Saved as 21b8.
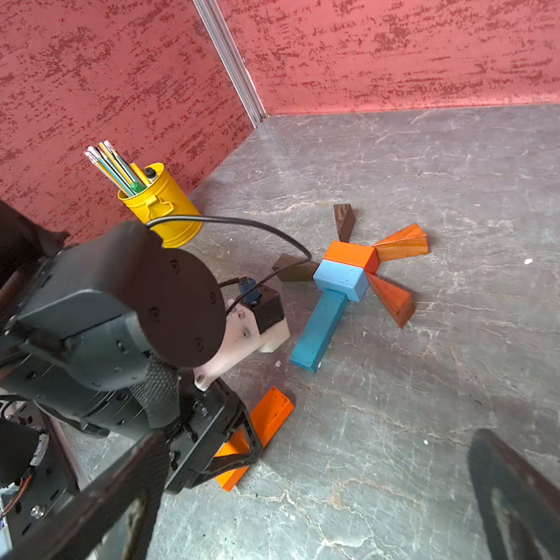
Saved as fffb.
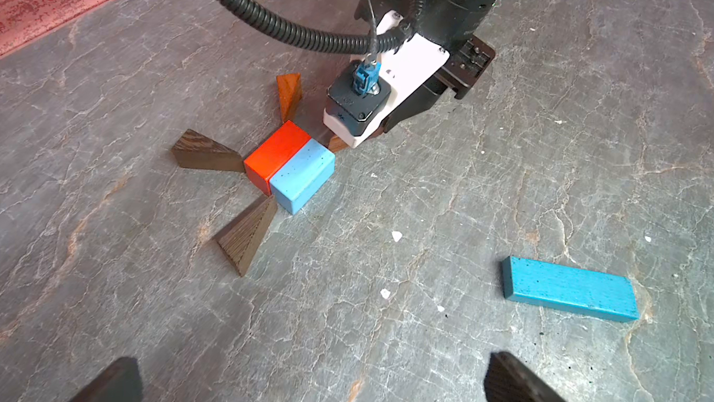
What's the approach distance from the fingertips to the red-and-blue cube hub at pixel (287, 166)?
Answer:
8.5 in
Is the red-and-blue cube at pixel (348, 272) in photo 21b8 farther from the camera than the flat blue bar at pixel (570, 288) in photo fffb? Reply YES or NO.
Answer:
YES
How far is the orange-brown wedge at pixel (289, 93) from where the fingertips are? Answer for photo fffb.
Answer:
11.3 in
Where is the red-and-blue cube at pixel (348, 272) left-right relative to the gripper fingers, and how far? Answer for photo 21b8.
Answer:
1.5 in to the right
